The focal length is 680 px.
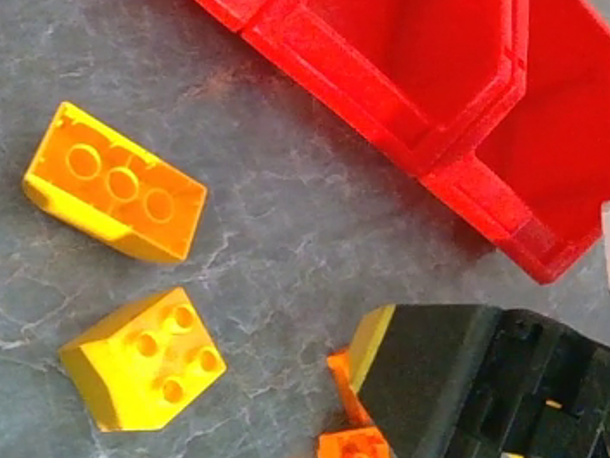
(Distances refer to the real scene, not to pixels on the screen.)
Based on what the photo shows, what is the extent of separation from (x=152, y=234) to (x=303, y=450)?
0.381ft

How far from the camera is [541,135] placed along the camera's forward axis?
45.7 centimetres

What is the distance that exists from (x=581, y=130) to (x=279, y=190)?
0.226 metres

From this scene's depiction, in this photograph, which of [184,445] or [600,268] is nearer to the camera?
[184,445]

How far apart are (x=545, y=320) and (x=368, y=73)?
0.473ft

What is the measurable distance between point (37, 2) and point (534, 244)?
28.8 cm

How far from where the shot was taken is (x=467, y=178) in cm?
35.5

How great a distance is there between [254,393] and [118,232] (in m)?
0.091

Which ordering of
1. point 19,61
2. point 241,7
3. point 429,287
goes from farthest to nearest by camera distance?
point 429,287 → point 241,7 → point 19,61

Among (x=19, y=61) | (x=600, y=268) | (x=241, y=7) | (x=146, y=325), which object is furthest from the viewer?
(x=600, y=268)

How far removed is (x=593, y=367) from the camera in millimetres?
221

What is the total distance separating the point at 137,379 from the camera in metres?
0.205

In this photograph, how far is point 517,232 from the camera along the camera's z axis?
0.384 metres

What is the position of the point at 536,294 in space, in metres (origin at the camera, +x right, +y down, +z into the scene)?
(0.149, 0.041, 0.455)

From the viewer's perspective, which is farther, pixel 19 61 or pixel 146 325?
pixel 19 61

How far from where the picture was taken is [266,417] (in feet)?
0.929

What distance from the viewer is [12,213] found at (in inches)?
8.98

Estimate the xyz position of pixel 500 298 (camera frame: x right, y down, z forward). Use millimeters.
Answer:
(118, 41, 425)

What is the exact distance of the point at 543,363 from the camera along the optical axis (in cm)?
21.5

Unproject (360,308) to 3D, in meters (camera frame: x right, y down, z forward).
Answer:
(0.026, 0.038, 0.338)

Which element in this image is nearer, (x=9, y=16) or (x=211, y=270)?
(x=9, y=16)

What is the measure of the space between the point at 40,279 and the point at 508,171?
326 millimetres

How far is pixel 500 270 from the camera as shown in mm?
433
